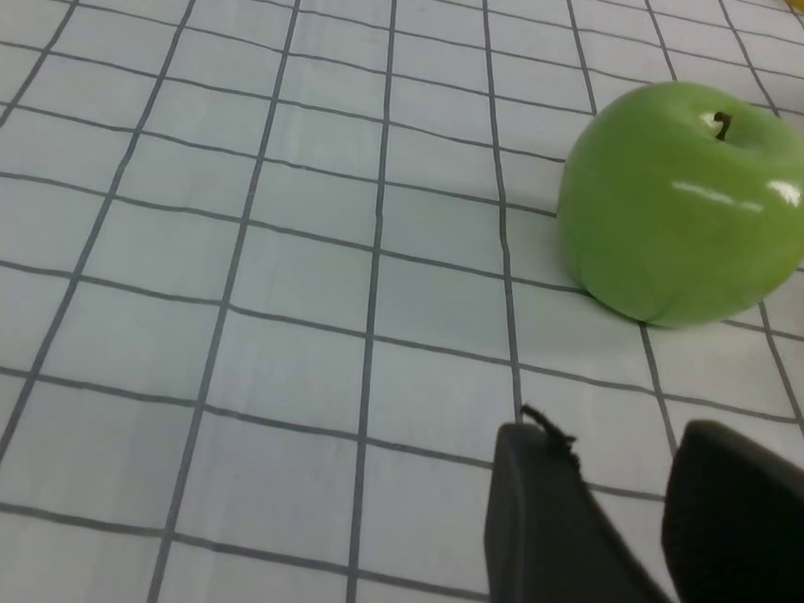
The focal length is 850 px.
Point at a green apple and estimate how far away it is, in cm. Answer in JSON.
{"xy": [692, 182], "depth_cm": 25.7}
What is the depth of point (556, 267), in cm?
31.2
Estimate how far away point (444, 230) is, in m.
0.314
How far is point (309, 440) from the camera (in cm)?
24.0
